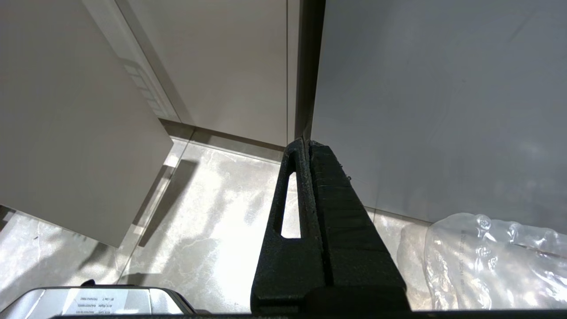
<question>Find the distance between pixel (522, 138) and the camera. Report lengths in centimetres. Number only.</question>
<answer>40.2</answer>
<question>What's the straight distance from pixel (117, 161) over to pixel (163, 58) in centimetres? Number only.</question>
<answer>25.4</answer>
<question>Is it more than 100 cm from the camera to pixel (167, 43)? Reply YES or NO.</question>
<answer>NO</answer>
